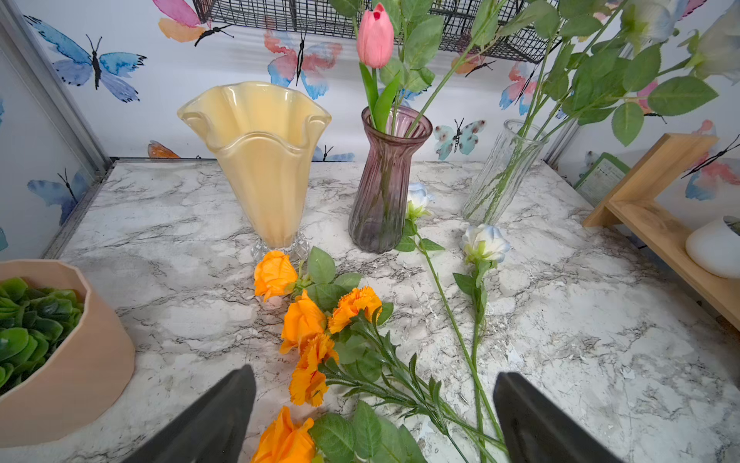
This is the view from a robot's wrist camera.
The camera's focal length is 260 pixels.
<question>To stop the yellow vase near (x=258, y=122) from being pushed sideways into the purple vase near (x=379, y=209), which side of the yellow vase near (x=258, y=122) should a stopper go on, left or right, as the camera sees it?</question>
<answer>Right</answer>
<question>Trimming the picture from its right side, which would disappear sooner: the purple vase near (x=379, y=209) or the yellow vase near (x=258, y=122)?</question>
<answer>The purple vase</answer>
